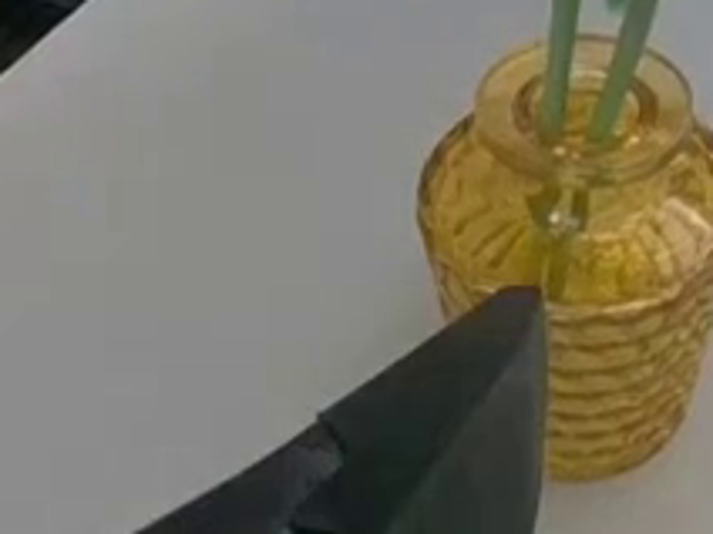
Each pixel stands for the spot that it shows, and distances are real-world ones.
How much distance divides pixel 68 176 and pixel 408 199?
10.6cm

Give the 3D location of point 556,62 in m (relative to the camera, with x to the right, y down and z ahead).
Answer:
(0.038, -0.039, 0.203)

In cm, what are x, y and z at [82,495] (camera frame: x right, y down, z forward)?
(-6.1, 5.3, 29.1)

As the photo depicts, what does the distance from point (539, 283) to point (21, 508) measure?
0.143 meters

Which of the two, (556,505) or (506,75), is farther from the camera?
(556,505)

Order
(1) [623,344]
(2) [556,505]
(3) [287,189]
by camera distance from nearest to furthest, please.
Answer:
(1) [623,344]
(2) [556,505]
(3) [287,189]

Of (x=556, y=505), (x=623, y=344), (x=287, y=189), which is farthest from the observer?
(x=287, y=189)

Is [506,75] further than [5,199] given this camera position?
No

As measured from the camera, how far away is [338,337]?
1.023ft

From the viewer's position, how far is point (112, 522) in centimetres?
28.6

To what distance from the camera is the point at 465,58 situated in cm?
38.6

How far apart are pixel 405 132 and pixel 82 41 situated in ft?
0.416

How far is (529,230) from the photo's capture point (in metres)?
0.219

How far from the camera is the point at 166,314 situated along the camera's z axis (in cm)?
32.6

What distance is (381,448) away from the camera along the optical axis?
0.074 m

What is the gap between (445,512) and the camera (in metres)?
0.073

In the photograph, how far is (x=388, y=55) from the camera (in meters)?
0.392

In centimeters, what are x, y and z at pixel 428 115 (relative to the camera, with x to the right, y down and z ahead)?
(2.5, -5.1, 36.8)

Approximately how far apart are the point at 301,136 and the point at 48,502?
5.30 inches

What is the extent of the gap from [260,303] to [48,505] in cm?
7.1

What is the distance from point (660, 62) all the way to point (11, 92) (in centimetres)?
25.1

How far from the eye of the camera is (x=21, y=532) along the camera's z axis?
0.288 m
